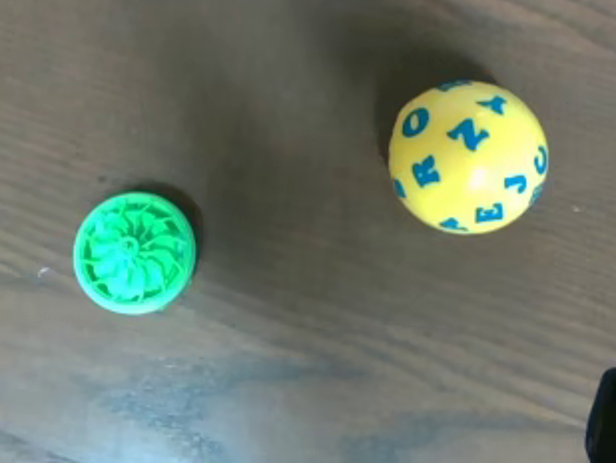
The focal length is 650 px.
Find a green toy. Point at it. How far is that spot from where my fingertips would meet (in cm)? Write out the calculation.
Where the fingertips would meet: pixel (266, 404), depth ≈ 9.5 cm
Green toy: pixel (136, 240), depth ≈ 27.4 cm
Forward = object depth - fingertip depth = 27.4 - 9.5 = 17.9 cm
Right of the fingertips ≈ -5.7 cm
Down from the fingertips ≈ -0.6 cm
Distance = sqrt(forward^2 + right^2 + down^2) = sqrt(17.9^2 + (-5.7)^2 + (-0.6)^2) = 18.8 cm
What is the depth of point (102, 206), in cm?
27.9
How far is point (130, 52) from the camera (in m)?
0.32
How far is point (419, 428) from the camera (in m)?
0.29
